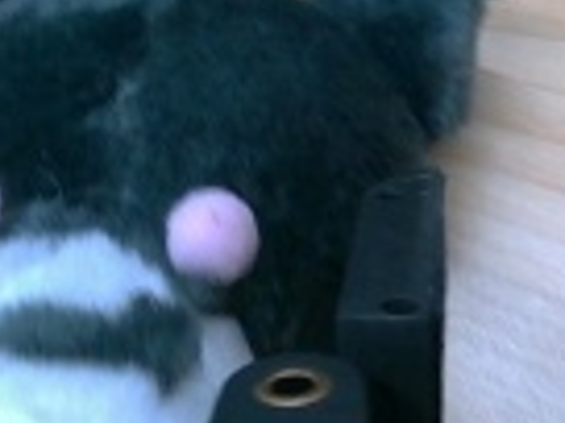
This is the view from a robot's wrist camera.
- The plush toy at (122, 172) — depth? Reply in plain English.
- The plush toy at (122, 172) appears at a camera distance of 10.9 centimeters.
